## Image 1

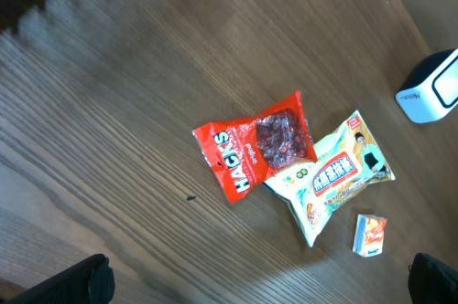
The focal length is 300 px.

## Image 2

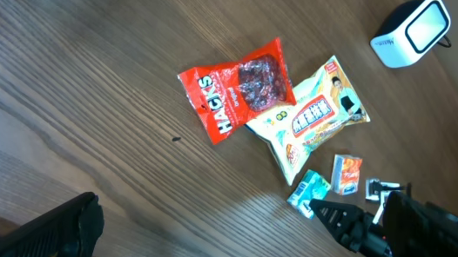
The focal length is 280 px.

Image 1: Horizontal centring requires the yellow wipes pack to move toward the left.
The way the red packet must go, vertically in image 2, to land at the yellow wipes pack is down.
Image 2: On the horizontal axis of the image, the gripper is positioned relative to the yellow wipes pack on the left.
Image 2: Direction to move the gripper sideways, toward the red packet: left.
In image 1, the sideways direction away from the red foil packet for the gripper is right.
